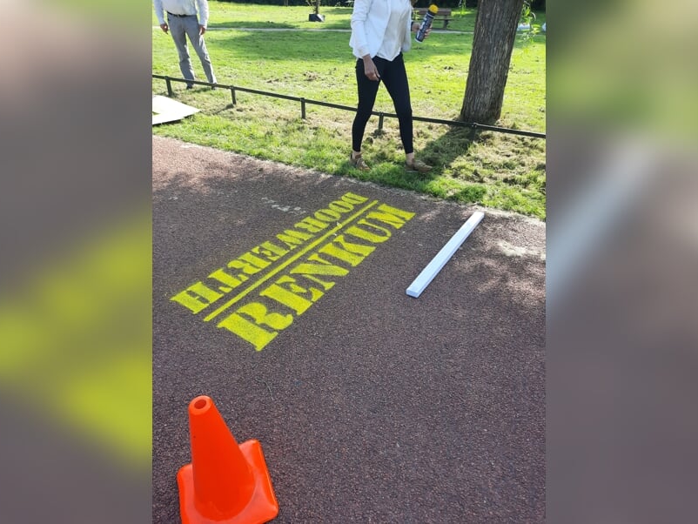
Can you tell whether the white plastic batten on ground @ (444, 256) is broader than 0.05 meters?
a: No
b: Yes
b

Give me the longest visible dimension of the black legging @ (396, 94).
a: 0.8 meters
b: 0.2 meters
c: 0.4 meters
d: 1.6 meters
a

